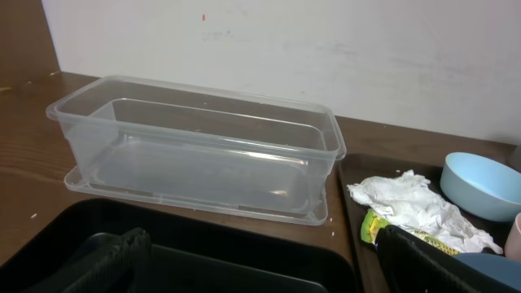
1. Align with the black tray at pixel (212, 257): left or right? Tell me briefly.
Left, no doubt.
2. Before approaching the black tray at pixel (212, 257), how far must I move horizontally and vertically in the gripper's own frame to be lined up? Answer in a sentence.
Move 5.1 centimetres left and 14.9 centimetres down.
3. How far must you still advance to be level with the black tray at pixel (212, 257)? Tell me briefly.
Approximately 12.2 centimetres.
